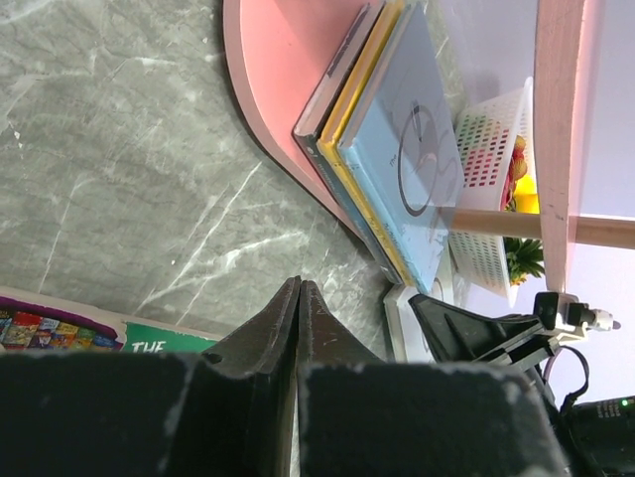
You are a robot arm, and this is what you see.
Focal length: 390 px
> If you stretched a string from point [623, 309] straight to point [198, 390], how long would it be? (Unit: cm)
96.1 cm
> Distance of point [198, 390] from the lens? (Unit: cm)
3.6 cm
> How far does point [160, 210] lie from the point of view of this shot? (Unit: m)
0.226 m
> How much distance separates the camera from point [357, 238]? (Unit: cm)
42.1 cm
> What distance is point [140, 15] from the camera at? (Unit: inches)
7.9 in
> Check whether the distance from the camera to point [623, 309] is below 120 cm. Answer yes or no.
Yes
